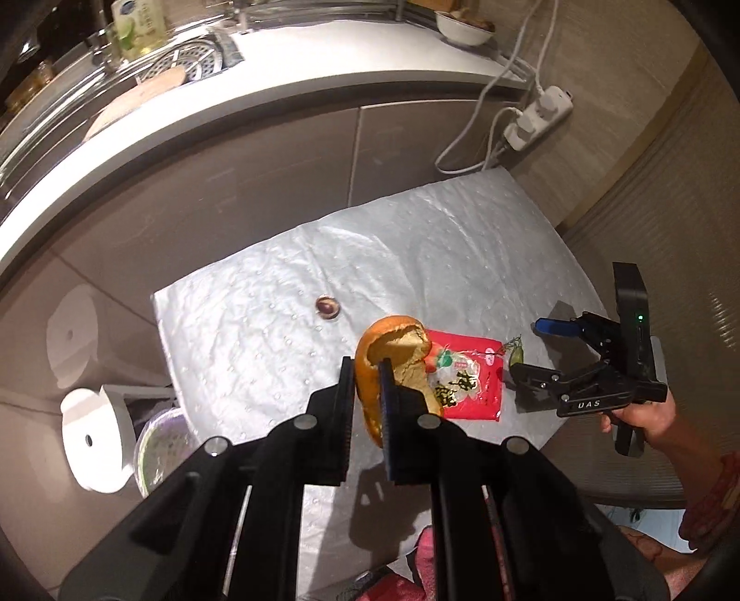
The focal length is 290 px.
### Compare the point at (354, 506) with the point at (265, 322): which one is closer to the camera?
The point at (354, 506)

### Check if the point at (190, 299) is closer to camera than the point at (355, 514). Write 1 for yes and 0 for no.
0

### What's nearer the camera in this picture, the point at (254, 69) or the point at (391, 338)?
The point at (391, 338)

### Checking: how far is the point at (190, 299) from the point at (254, 69)?
~0.287 m

### Let me know the depth of the point at (380, 194).
~0.499 m

### Please estimate how far the point at (265, 322) lies from the point at (380, 194).
~0.333 m

### how far is the point at (355, 514) from the point at (354, 506) in real life
~0.010 m

